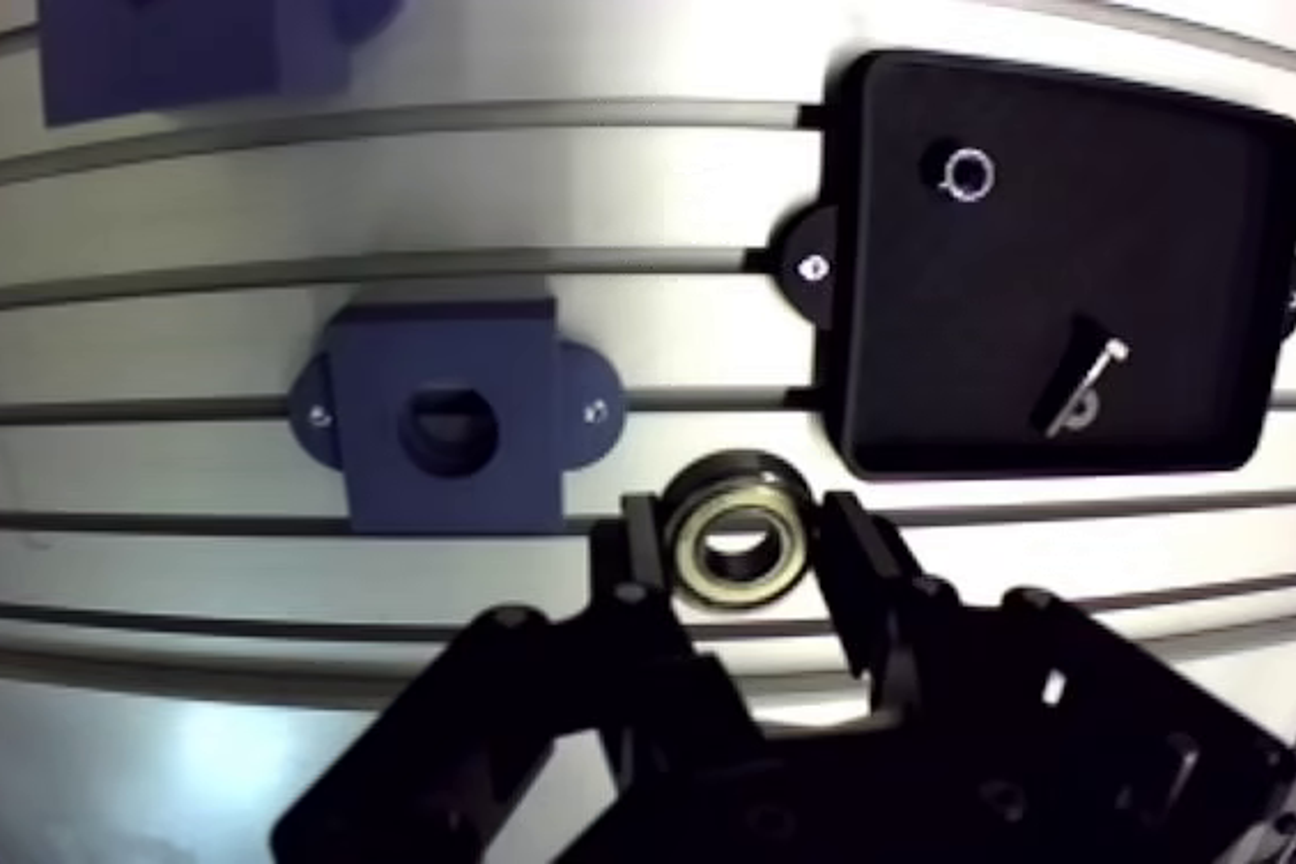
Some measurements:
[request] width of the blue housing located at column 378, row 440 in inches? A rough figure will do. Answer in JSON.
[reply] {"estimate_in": 3}
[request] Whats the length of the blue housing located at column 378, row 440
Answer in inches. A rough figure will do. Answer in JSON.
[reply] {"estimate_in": 5}
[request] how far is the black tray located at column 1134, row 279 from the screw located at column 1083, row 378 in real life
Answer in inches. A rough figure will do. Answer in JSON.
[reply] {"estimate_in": 2}
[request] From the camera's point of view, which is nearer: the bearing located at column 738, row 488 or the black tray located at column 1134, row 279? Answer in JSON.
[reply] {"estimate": "bearing"}
